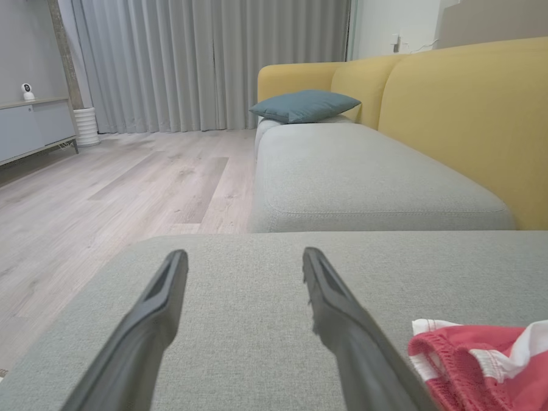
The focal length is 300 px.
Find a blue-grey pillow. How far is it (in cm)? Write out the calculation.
Location: (309, 105)
Edges: (251, 112), (358, 100)
Span in pixels = √((358 − 251)² + (112 − 100)²) = 108 px
Actual span ≈ 62.6 cm
Depth = focal length × actual span / span in pixels = 300 × 62.6 / 108 = 173.9 cm
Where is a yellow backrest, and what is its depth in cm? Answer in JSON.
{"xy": [512, 108], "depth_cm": 66.6}
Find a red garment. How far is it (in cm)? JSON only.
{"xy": [534, 381], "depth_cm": 18.4}
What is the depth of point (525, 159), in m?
0.629
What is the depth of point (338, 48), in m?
3.225
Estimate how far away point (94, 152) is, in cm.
282.1
